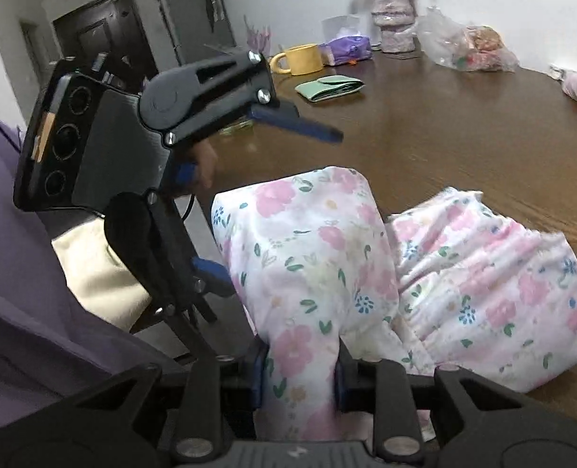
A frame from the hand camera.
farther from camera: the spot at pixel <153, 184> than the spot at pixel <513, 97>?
no
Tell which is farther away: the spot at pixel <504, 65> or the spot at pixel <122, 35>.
spot at pixel <122, 35>
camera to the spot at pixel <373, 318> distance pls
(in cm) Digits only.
14.5
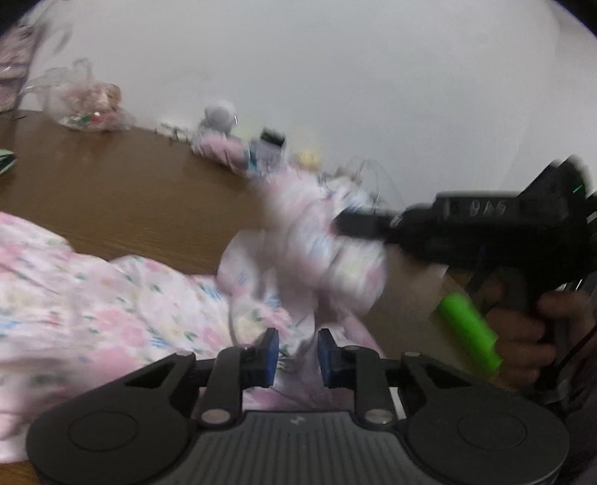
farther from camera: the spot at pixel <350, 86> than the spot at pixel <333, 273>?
yes
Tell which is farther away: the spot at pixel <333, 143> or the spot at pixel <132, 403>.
spot at pixel <333, 143>
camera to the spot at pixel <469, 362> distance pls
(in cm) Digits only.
33.4
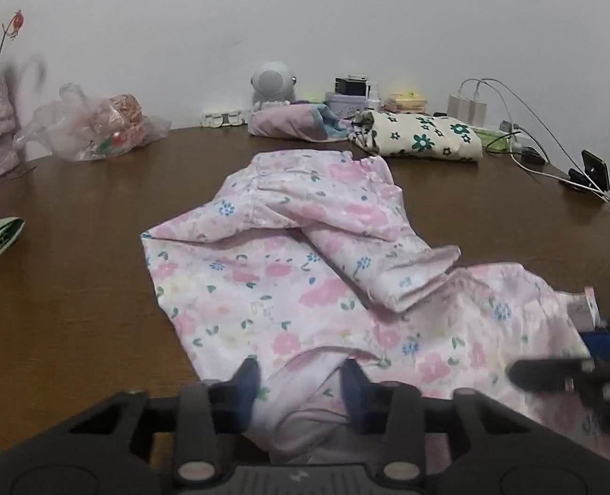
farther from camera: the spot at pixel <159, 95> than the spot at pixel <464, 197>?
yes
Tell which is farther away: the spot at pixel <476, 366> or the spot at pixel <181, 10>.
spot at pixel <181, 10>
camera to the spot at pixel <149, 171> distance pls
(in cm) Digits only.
44.5
